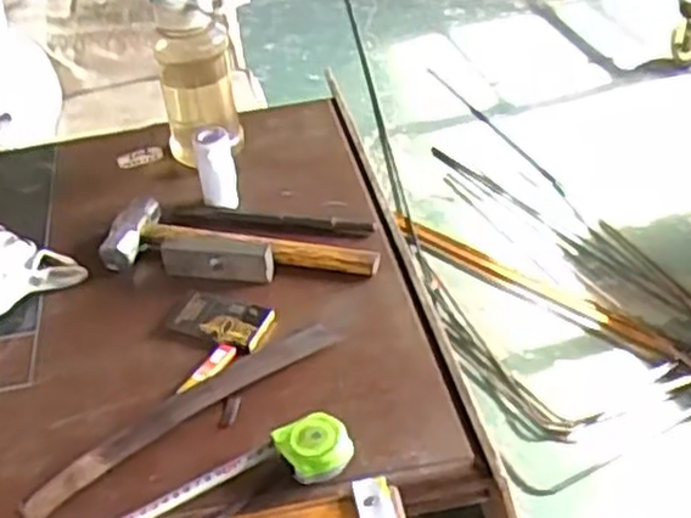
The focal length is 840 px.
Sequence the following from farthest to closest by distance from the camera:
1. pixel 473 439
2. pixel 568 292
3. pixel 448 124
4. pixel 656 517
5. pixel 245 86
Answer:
pixel 448 124 → pixel 245 86 → pixel 568 292 → pixel 656 517 → pixel 473 439

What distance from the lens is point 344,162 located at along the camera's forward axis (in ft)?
3.62

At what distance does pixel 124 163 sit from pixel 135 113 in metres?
0.98

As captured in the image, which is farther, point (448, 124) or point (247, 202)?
point (448, 124)

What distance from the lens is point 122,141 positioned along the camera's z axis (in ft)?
3.95

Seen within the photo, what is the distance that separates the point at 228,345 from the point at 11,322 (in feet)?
0.85

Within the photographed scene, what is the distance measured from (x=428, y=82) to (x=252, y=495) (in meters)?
2.21

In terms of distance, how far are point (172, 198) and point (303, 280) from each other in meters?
0.24

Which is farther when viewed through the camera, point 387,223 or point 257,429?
point 387,223

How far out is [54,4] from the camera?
221.6 centimetres

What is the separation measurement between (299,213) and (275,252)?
3.73 inches

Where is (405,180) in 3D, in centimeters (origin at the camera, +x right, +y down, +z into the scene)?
(16.3, -21.4, 230.9)

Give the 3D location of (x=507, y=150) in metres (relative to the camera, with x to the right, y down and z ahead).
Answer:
(0.456, -0.306, 2.401)

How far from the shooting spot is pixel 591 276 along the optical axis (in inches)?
78.33

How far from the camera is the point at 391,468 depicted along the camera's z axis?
0.73m

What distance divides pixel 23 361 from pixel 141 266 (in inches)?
7.04

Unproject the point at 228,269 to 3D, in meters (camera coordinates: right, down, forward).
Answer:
(-0.131, 0.011, 0.936)

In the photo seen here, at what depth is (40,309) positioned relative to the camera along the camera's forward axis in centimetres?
92.0

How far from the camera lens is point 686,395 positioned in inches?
66.93

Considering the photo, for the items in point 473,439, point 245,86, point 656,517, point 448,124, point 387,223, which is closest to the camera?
point 473,439

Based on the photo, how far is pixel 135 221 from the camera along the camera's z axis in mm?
975

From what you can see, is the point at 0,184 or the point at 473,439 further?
the point at 0,184

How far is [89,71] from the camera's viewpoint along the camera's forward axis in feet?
6.97
